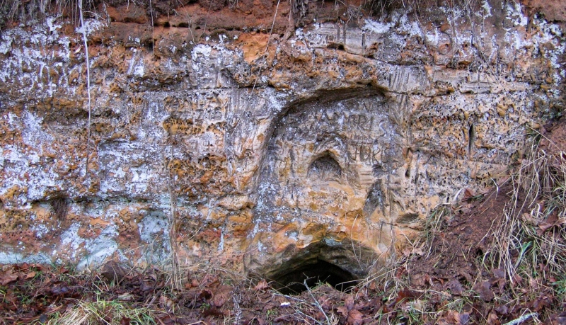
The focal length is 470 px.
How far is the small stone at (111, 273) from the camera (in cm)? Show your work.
Opposite edges: (103, 264), (122, 280)
True span: about 15.1 cm
Apparent span = sqrt((122 - 103)^2 + (280 - 264)^2) = 25 px
Distance = focal length * true span / apparent span = 470 * 15.1 / 25 = 283.9 cm
